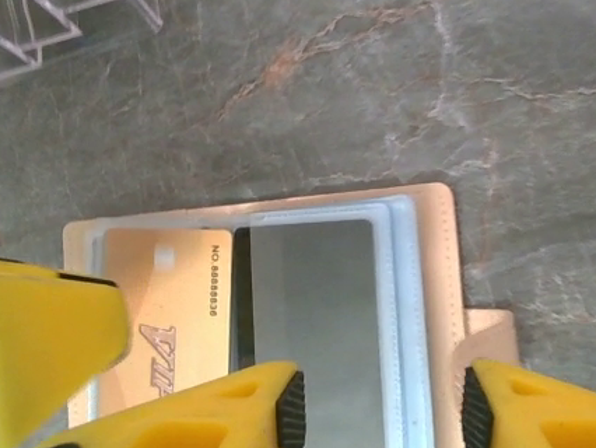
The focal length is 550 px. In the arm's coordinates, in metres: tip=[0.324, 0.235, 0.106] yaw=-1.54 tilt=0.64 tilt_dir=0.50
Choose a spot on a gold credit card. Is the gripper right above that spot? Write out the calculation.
Gold credit card: pixel (172, 273)
Where the gripper would land: (470, 317)
Gap right in the picture ≈ -0.107 m
Gap up in the picture ≈ 0.012 m
Picture right, in the arm's axes = (cos(yaw), sin(yaw)) = (cos(-1.54), sin(-1.54)) = (0.031, -1.000)
Picture up, in the arm's axes = (-sin(yaw), cos(yaw)) = (1.000, 0.031)
Move = gap right × picture right + gap up × picture up = -0.107 × (0.031, -1.000) + 0.012 × (1.000, 0.031) = (0.009, 0.107) m
Target = tip + move = (0.324, 0.235) + (0.009, 0.107) = (0.333, 0.342) m
Length of the move = √(0.009² + 0.107²) = 0.107 m
Lined up (within 0.02 m)? 0.107 ≥ 0.02, so no
